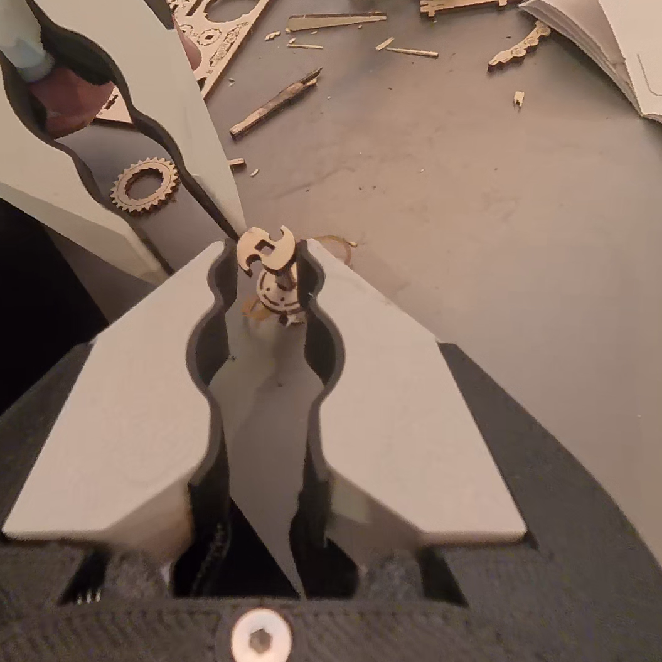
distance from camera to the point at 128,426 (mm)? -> The depth is 75 millimetres.
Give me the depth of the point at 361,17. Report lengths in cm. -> I'd estimate 26.0 centimetres.
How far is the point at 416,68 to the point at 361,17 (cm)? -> About 5.2 centimetres apart.
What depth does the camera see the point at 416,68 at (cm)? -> I'd say 24.0 centimetres.
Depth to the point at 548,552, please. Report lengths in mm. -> 68 millimetres.
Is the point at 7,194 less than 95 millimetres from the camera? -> No
